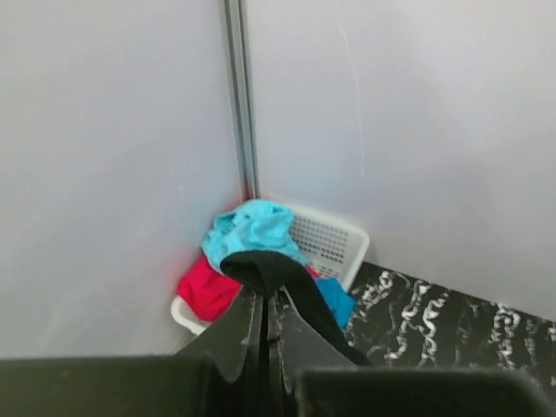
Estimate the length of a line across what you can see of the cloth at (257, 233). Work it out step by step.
True size ≈ 16.4 cm
Opposite edges: (204, 238), (288, 231)
Size in the image = sqrt((288 - 204)^2 + (238 - 231)^2) = 84 px
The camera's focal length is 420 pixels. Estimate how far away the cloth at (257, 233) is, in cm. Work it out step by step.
Depth = focal length * true size / size in the image = 420 * 16.4 / 84 = 82.0 cm
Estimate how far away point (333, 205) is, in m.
0.841
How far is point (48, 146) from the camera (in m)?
0.448
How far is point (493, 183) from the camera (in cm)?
65.8
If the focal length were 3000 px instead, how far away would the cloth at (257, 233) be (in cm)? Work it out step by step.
Depth = focal length * true size / size in the image = 3000 * 16.4 / 84 = 585.7 cm
